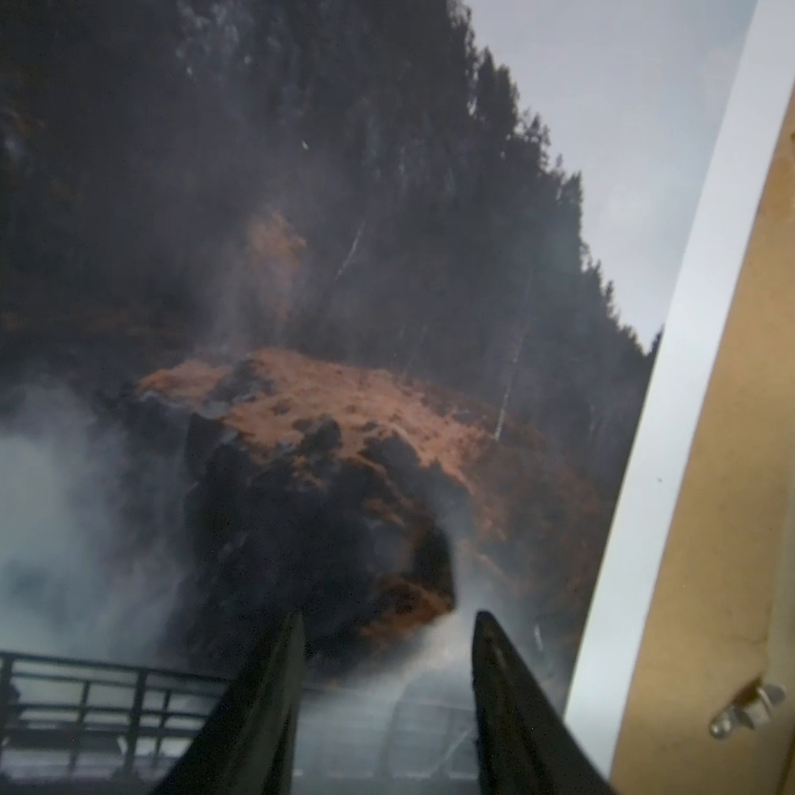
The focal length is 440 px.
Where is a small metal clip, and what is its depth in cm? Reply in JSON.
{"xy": [750, 710], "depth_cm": 12.8}
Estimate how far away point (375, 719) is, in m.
0.105
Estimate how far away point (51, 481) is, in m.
0.087
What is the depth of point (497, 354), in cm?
10.2
